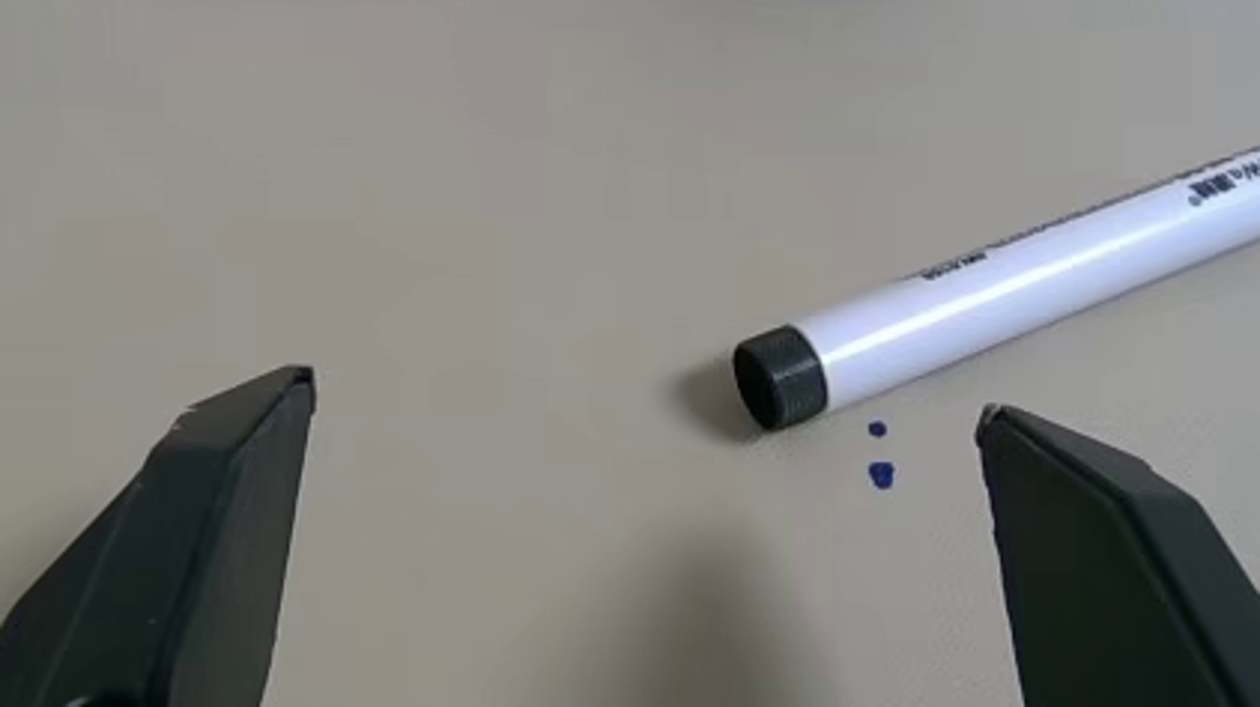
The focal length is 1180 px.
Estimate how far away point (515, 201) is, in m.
0.205
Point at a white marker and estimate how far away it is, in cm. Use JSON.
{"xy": [1013, 287], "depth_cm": 16.8}
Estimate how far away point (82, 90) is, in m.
0.233
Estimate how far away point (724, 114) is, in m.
0.214
